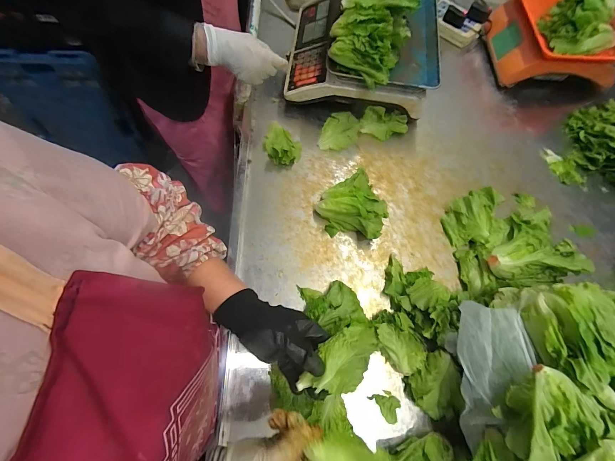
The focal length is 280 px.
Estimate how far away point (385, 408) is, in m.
0.457
